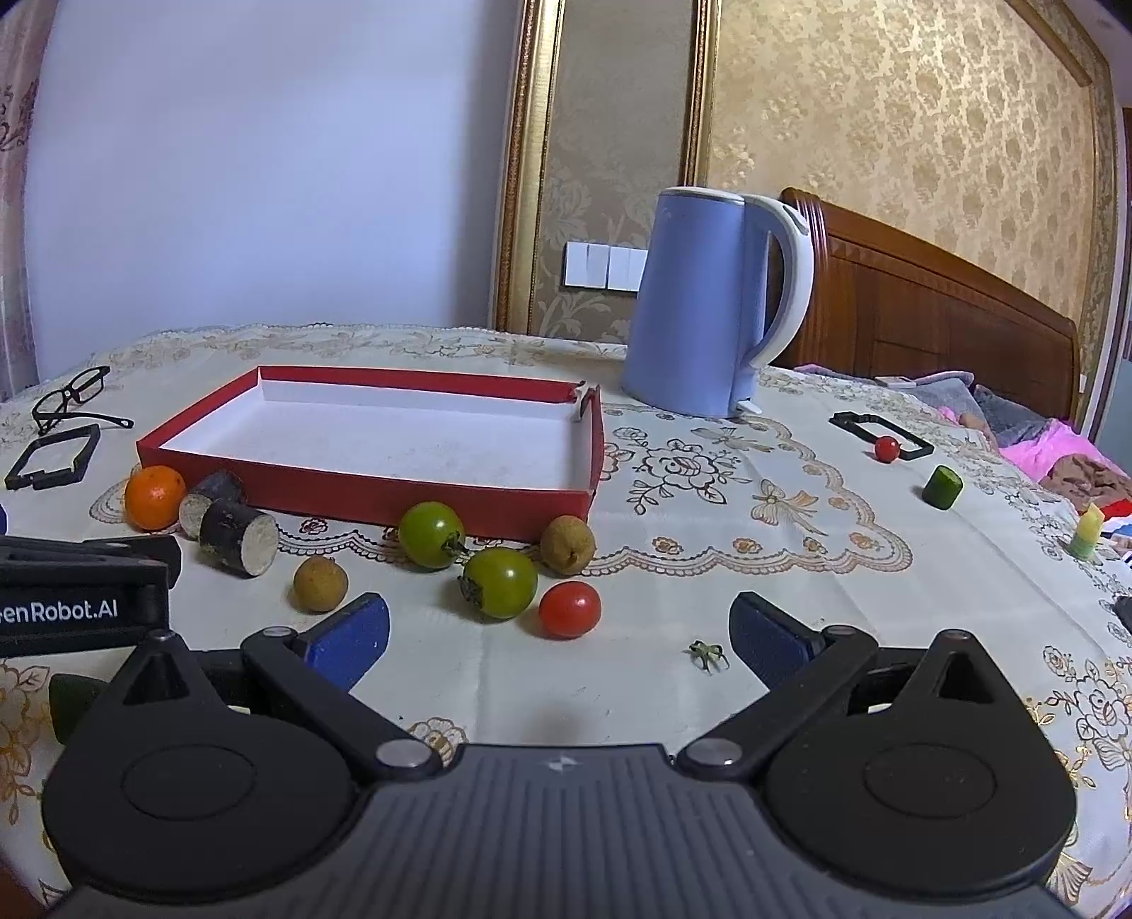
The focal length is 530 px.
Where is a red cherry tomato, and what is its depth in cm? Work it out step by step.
Pixel: (569, 609)
Edges: (539, 620), (600, 600)
Apparent span = √((600 − 539)² + (620 − 600)²) = 64 px
Physical span ≈ 2.8 cm
Depth = focal length × physical span ÷ apparent span = 530 × 2.8 ÷ 64 = 23.2 cm
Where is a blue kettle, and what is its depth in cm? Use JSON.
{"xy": [697, 303], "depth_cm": 47.9}
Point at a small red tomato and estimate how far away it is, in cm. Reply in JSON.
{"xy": [886, 447], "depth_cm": 45.9}
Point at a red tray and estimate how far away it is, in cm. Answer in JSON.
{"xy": [397, 498], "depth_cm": 28.0}
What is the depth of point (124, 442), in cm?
34.6
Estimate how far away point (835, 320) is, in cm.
105.8
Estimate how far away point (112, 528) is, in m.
0.243
